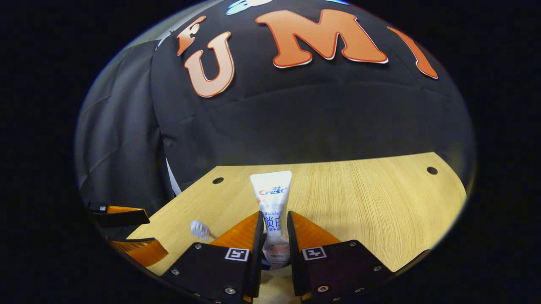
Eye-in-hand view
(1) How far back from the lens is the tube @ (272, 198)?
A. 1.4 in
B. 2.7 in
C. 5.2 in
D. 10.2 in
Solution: C
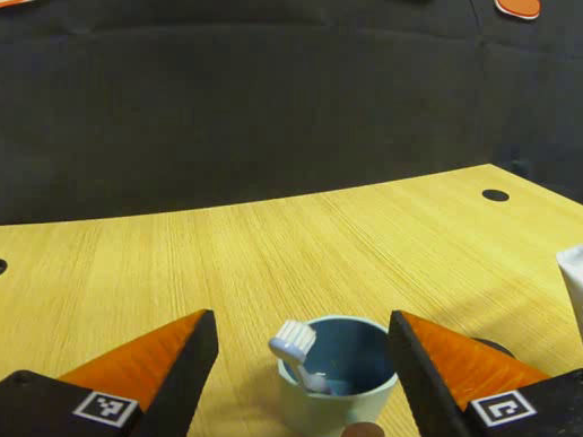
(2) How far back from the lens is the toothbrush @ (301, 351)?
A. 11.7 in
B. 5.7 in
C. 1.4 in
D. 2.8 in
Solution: B
